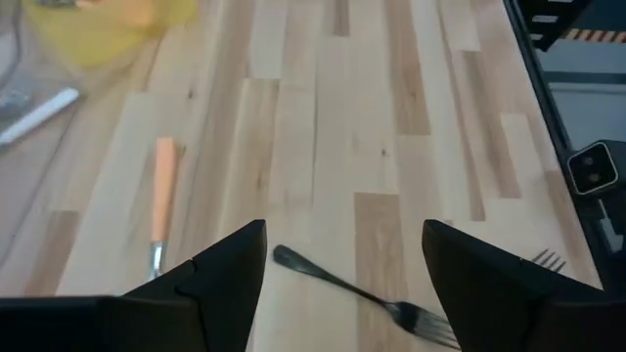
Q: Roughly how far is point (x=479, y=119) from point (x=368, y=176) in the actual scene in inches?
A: 6.3
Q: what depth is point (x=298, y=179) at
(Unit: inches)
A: 13.0
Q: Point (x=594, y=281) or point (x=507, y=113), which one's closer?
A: point (x=594, y=281)
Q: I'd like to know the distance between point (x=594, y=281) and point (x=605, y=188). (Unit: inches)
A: 3.5
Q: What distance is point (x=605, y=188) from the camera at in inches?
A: 11.7
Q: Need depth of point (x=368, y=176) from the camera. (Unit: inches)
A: 13.2
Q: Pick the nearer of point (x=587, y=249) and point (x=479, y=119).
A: point (x=587, y=249)
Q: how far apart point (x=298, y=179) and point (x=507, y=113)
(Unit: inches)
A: 10.4
